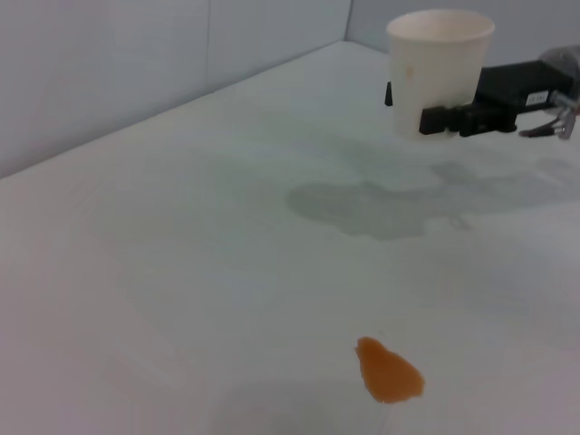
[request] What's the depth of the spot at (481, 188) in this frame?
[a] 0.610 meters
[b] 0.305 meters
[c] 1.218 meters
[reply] a
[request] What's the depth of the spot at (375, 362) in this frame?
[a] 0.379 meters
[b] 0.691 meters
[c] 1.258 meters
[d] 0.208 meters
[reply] a
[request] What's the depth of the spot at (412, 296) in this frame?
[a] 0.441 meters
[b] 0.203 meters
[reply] a
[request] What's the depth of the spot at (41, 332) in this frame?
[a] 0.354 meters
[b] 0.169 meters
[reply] a
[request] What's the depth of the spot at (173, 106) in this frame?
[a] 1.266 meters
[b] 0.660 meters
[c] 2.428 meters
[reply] b
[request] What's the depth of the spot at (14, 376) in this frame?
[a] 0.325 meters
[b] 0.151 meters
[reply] a
